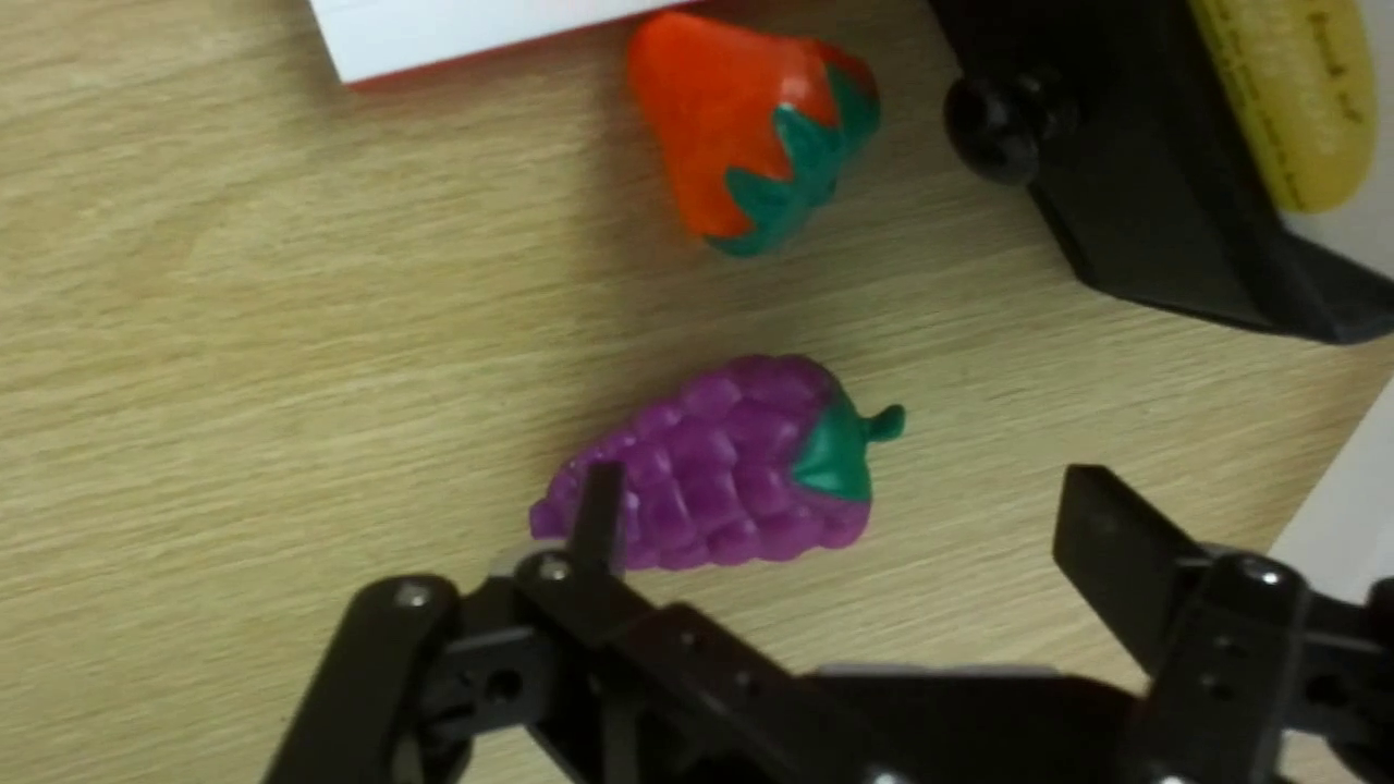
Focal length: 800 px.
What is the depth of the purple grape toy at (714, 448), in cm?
17.3
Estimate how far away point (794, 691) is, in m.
0.084
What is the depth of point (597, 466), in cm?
15.0
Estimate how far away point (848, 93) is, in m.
0.140
